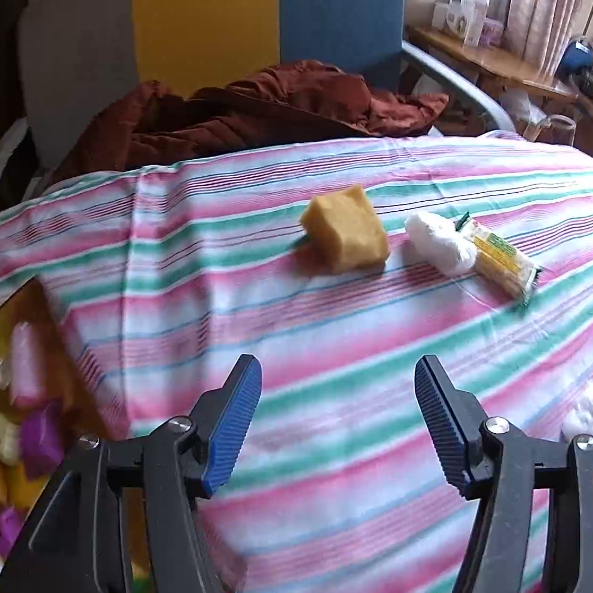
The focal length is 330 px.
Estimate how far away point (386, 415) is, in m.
0.21
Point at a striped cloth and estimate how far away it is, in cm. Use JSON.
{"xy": [178, 270], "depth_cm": 26.5}
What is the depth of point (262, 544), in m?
0.15
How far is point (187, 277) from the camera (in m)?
0.26
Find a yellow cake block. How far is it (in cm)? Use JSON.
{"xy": [343, 225], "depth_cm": 27.0}
